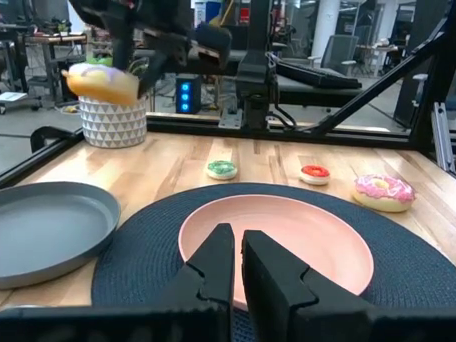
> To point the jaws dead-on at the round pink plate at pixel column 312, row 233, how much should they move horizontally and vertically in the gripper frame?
The in-plane displacement from the gripper axis to the round pink plate at pixel column 312, row 233 amounts to 11.0 cm to the right and 13.5 cm down.
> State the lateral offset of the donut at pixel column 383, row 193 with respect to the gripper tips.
The left/right gap between the gripper fingers and the donut at pixel column 383, row 193 measures 24.4 cm to the right.
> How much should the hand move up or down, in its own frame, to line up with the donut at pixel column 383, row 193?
In the tool frame, the vertical correction needed to align with the donut at pixel column 383, row 193 is 12.2 cm down.
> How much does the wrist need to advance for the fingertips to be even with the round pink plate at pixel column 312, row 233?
Ignoring sideways offset, the round pink plate is ahead of the fingertips along the tool axis by 25.0 cm.
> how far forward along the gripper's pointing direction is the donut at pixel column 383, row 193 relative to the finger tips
The forward offset of the donut at pixel column 383, row 193 from the gripper's fingertips along the approach axis is 35.0 cm.
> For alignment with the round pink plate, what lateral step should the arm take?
Measured sideways from the fingers, the position of the round pink plate is 11.0 cm to the right.
